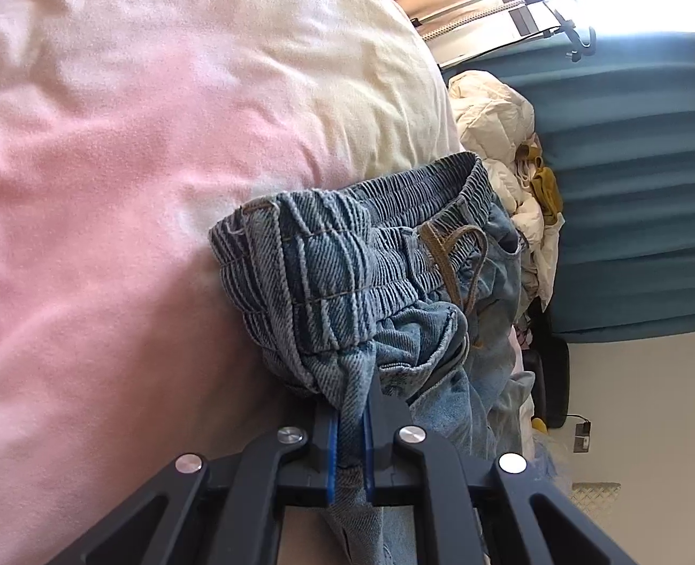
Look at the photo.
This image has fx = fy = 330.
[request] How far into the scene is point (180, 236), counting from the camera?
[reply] ~4.7 in
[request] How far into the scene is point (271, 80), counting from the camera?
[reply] ~6.7 in
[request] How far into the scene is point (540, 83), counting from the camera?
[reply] ~37.1 in
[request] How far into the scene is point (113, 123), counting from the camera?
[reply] ~3.9 in
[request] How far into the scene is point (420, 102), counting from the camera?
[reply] ~11.6 in
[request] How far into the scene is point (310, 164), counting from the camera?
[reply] ~7.2 in
